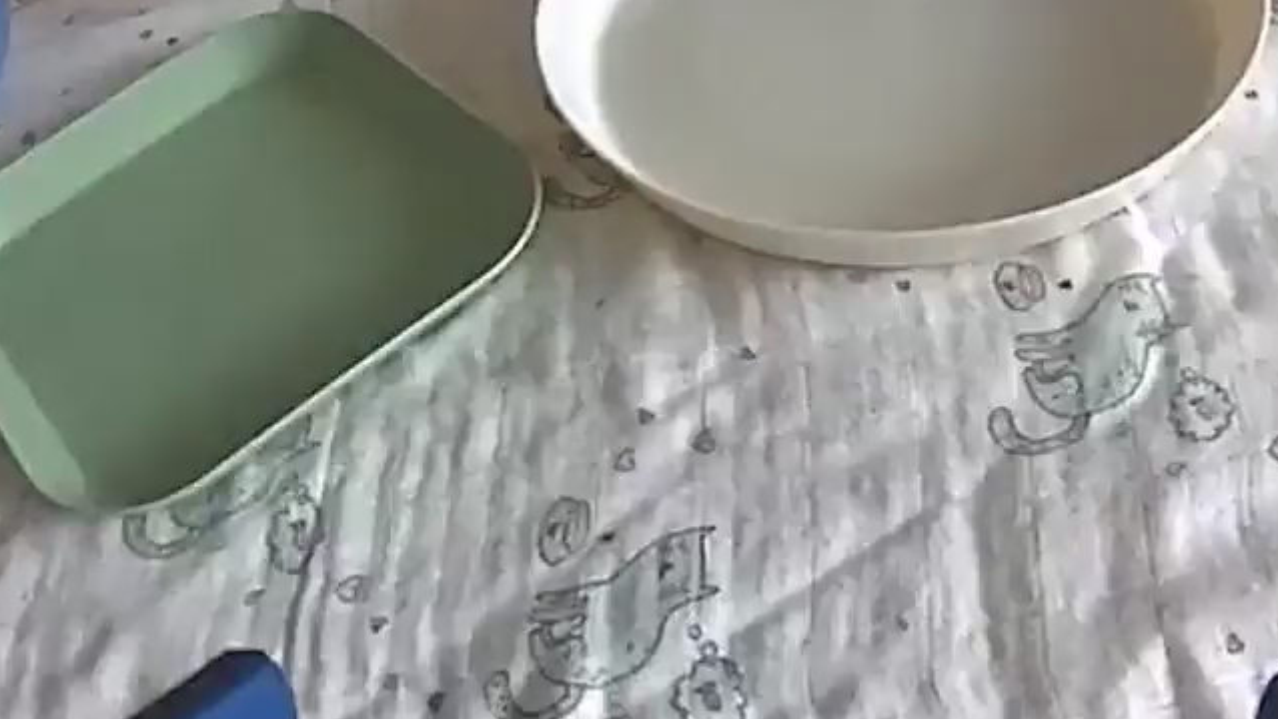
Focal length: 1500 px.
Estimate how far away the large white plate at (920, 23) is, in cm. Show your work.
Real size ≈ 18.6 cm
Opposite edges: (537, 47), (1267, 7)
Size in the image = √((1267 − 537)² + (47 − 7)²) = 731 px
Depth = focal length × real size ÷ size in the image = 1500 × 18.6 ÷ 731 = 38.2 cm
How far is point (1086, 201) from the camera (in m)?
0.31
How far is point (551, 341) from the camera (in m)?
0.33
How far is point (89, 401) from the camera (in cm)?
32.8
